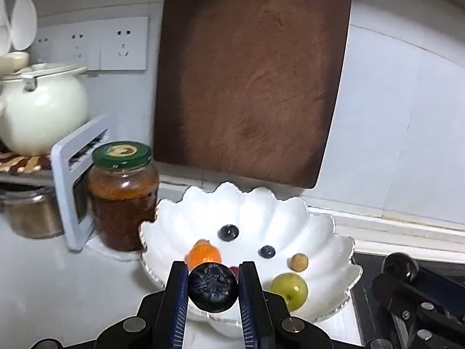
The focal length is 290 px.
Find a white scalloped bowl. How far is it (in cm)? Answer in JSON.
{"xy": [264, 220], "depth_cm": 47.9}
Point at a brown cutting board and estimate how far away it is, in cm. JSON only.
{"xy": [254, 29], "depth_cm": 36.1}
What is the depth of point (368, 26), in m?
0.344
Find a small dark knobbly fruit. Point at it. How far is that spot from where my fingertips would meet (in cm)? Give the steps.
Where the fingertips would meet: pixel (212, 271), depth ≈ 13.1 cm
Small dark knobbly fruit: pixel (212, 284), depth ≈ 11.4 cm
Ahead = object depth − fingertip depth = 11.4 − 13.1 = -1.7 cm
Right of the fingertips ≈ 0.0 cm
Down from the fingertips ≈ 0.1 cm
Straight-line distance = √(ahead² + right² + down²) = √((-1.7)² + 0.0² + 0.1²) = 1.7 cm
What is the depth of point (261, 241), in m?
0.461
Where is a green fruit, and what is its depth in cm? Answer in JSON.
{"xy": [291, 287], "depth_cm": 32.0}
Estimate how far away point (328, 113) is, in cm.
39.3
